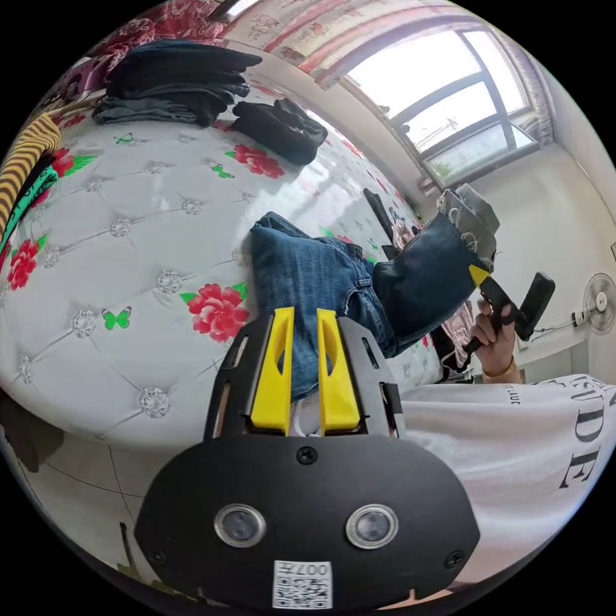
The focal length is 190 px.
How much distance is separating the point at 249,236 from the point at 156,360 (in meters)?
0.262

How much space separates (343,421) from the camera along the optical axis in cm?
6.2

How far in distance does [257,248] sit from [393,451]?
1.066ft

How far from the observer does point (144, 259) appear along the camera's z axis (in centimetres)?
19.9

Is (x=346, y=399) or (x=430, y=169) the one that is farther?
(x=430, y=169)

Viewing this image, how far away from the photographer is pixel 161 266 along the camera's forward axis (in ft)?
0.702

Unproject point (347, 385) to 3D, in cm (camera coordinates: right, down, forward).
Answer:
(1.7, 3.3, 7.5)

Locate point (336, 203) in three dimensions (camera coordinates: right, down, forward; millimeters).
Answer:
(102, -382, 619)

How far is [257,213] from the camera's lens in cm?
36.3

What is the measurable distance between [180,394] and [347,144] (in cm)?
192.0

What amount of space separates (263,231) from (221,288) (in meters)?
0.121

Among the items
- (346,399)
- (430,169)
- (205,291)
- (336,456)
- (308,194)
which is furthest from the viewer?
(430,169)

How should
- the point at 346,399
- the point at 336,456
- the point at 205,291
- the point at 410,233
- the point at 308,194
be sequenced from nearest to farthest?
the point at 336,456
the point at 346,399
the point at 205,291
the point at 308,194
the point at 410,233

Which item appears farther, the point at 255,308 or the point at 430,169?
the point at 430,169

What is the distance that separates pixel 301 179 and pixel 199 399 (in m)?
0.631

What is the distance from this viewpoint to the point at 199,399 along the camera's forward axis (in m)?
0.194

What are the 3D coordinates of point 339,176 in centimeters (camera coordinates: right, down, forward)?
(14.4, -62.0, 75.2)

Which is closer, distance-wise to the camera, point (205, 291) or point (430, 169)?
point (205, 291)

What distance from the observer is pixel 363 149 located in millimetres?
1530

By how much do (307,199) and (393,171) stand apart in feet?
6.894

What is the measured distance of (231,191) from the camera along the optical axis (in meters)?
0.336

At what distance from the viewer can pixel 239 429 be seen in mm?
56

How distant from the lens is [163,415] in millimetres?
158
